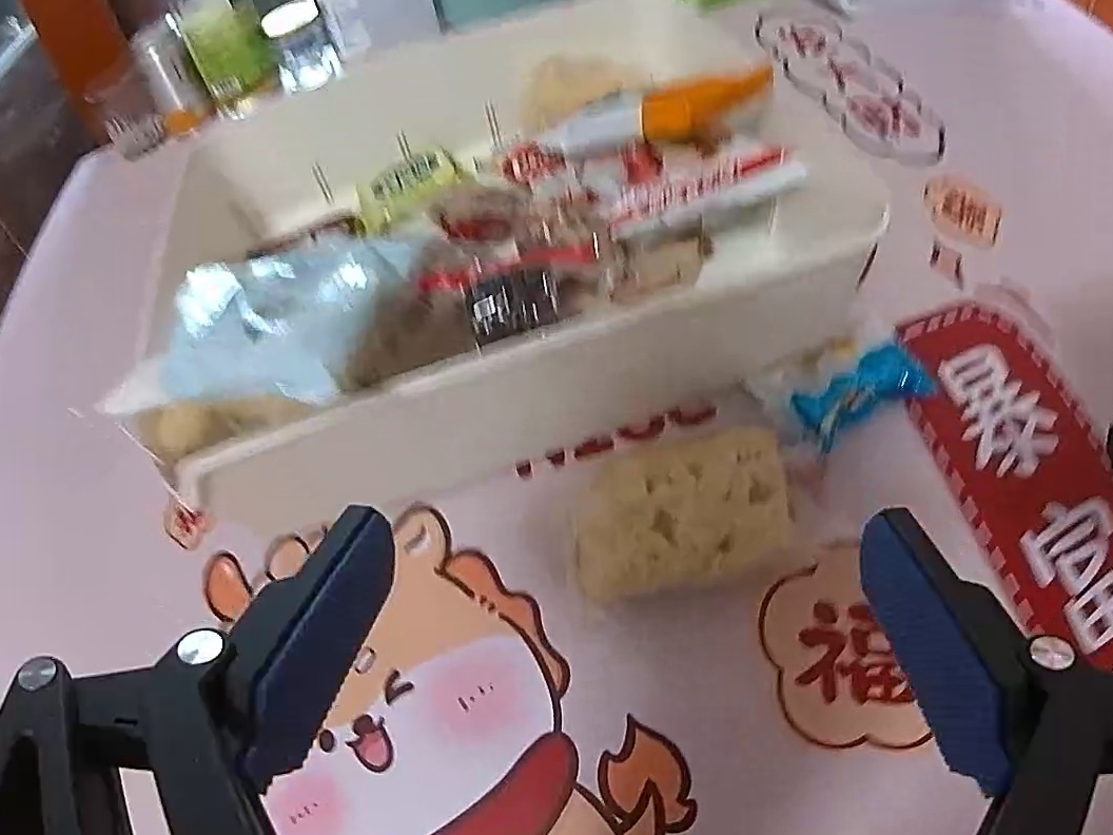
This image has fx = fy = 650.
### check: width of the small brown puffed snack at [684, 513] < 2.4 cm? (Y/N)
N

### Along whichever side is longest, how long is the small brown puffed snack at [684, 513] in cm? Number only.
8.2

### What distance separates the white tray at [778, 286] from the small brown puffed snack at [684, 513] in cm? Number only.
9.0

